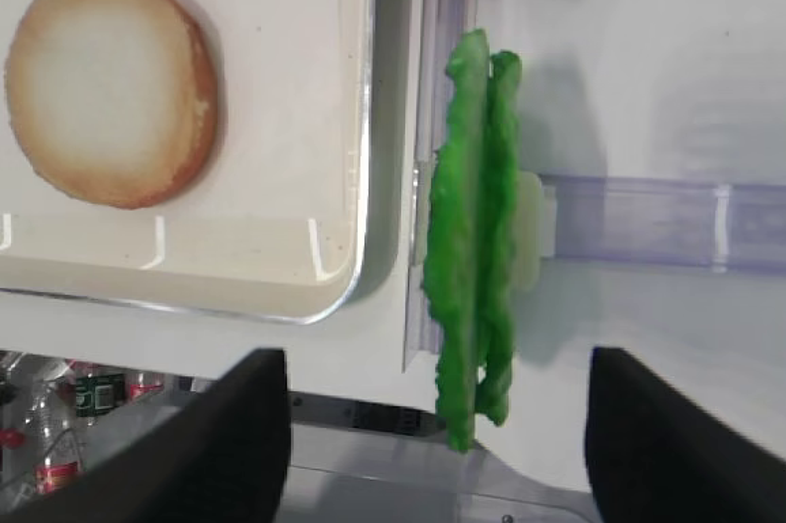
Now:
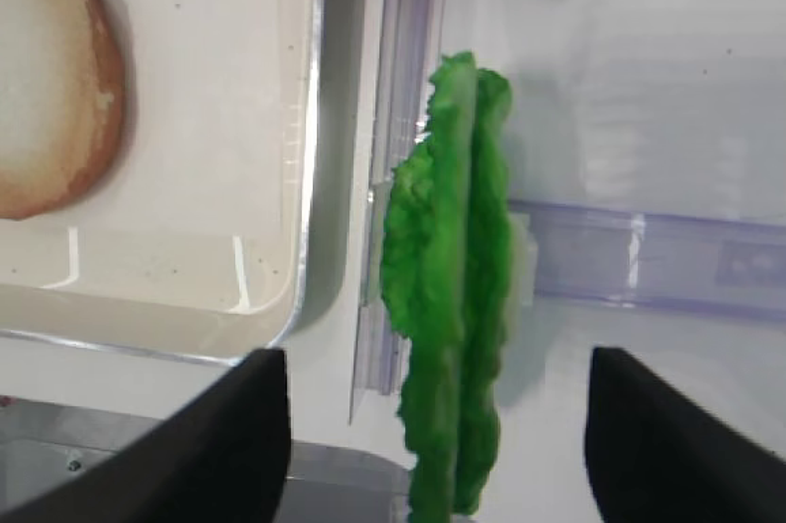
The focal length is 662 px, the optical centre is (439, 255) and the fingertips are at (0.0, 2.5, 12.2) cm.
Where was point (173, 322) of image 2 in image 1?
[256, 292]
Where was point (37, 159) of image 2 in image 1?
[148, 157]
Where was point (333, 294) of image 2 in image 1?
[390, 263]
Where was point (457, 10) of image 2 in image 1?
[488, 15]
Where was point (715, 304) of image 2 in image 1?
[731, 261]
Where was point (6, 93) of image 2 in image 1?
[124, 105]
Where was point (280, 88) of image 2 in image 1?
[341, 92]
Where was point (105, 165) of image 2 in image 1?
[201, 161]
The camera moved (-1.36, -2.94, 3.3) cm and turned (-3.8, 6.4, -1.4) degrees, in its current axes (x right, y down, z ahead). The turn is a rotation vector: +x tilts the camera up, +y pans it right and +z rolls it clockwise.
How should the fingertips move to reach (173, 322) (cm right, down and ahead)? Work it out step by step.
Match in image 1: (256, 292)
Lens distortion: small
Corrected for the turn = (256, 292) rotated by (3.8, -6.4, 1.4) degrees = (173, 243)
Shift in y = 243 - 322 = -79 px
Pixels from centre = 243 - 255 = -12 px
Depth = (focal length * move down - pixels from centre * move ahead) / shift = (662 * (-2.94) - (-12) * 3.3) / (-79) = (-1946.28 - (-39.6)) / (-79) = -1906.68 / (-79) = 24.1 cm
Right of the camera = (x - centre x) * depth / focal length = (173 - 439) * 24.1 / 662 = -9.7 cm
Down from the camera = (y - centre y) * depth / focal length = (322 - 255) * 24.1 / 662 = 2.4 cm
Offset = (right, down, depth) - fingertips = (-9.7, 2.4, 24.1) - (0.0, 2.5, 12.2) = (-9.7, -0.1, 11.9) cm
Between the fingers? no
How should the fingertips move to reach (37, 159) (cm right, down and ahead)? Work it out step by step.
Match in image 1: (148, 157)
Lens distortion: small
Corrected for the turn = (148, 157) rotated by (3.8, -6.4, 1.4) degrees = (53, 96)
Shift in y = 96 - 159 = -63 px
Pixels from centre = 96 - 255 = -159 px
Depth = (focal length * move down - pixels from centre * move ahead) / shift = (662 * (-2.94) - (-159) * 3.3) / (-63) = (-1946.28 - (-524.7)) / (-63) = -1421.58 / (-63) = 22.6 cm
Right of the camera ≈ -13.6 cm
Down from the camera ≈ -3.2 cm
Offset = (right, down, depth) - fingertips = (-13.6, -3.2, 22.6) - (0.0, 2.5, 12.2) = (-13.6, -5.7, 10.4) cm
Between the fingers? no
